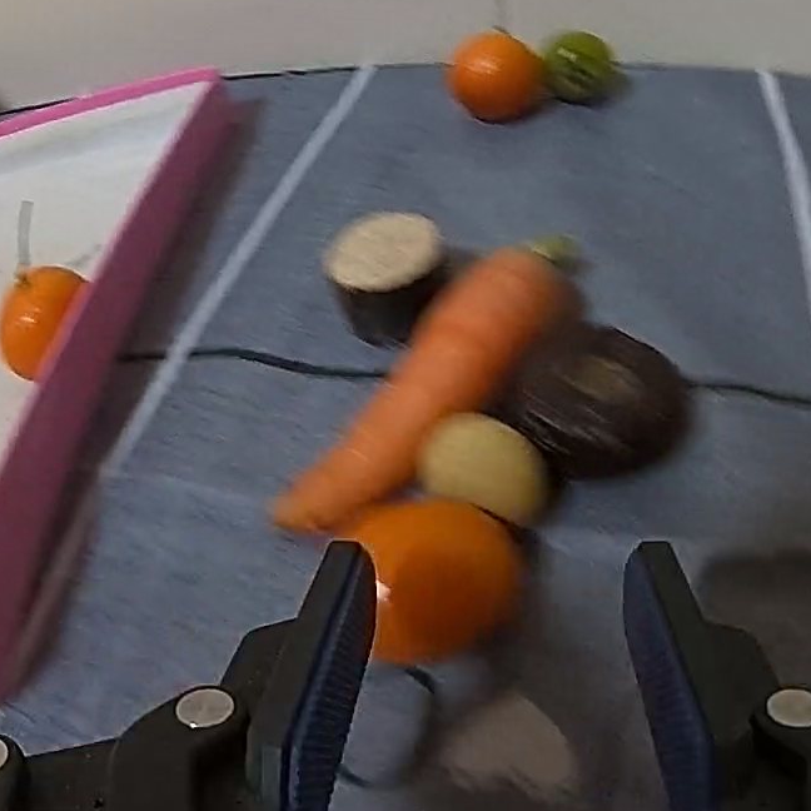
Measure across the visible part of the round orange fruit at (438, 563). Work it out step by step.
True span ≈ 3.3 cm
Edge pixels: (424, 497), (459, 655)
Span in the image = √((459 - 424)² + (655 - 497)²) = 162 px
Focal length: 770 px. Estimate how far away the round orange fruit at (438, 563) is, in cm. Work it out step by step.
Depth = focal length × true span / span in the image = 770 × 3.3 / 162 = 15.7 cm
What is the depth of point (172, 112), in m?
0.34
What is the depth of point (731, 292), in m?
0.23
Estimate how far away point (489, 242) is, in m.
0.26
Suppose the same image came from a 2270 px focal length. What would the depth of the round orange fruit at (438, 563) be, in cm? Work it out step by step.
Depth = focal length × true span / span in the image = 2270 × 3.3 / 162 = 46.2 cm
